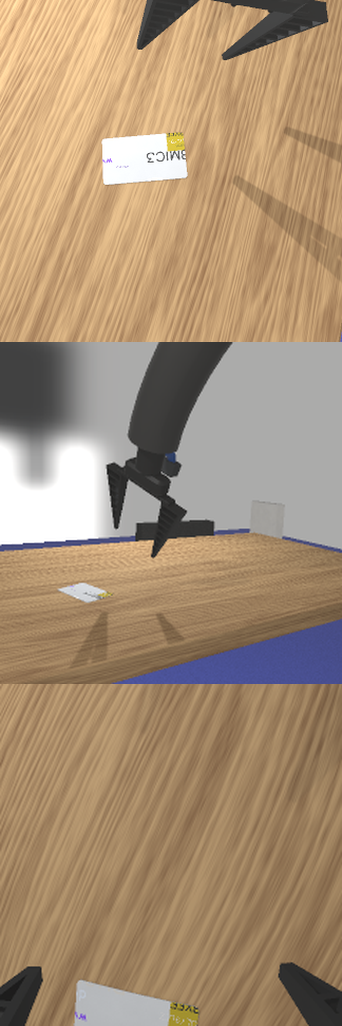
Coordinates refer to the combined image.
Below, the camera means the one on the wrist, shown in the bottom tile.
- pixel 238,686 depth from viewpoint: 8.4 inches
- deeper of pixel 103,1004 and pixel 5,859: pixel 5,859
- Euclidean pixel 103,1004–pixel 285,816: 6.4 inches
